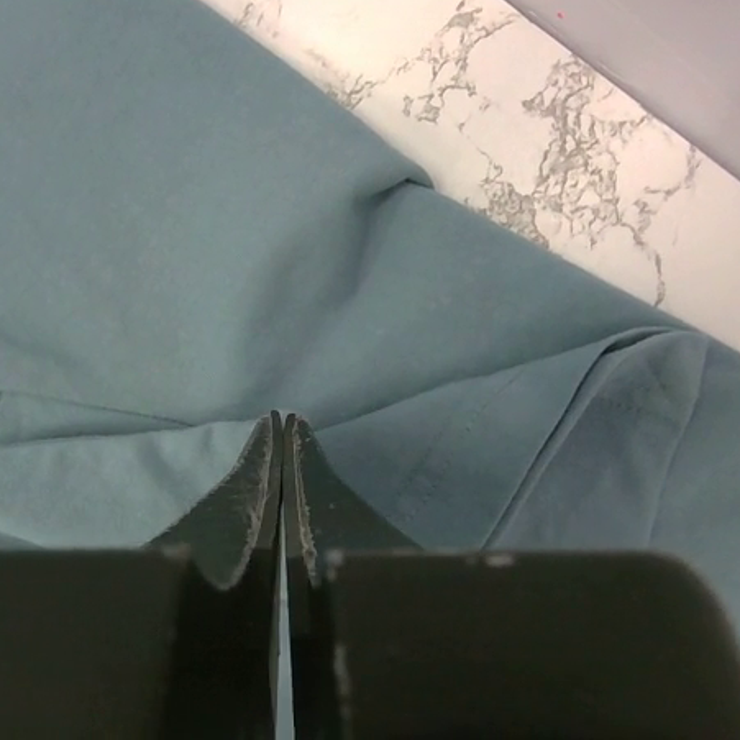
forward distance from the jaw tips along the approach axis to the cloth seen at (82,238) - 0.075 metres
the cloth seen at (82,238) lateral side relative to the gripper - Left
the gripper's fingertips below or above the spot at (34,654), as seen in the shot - Above
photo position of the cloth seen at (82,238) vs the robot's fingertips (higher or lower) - Higher
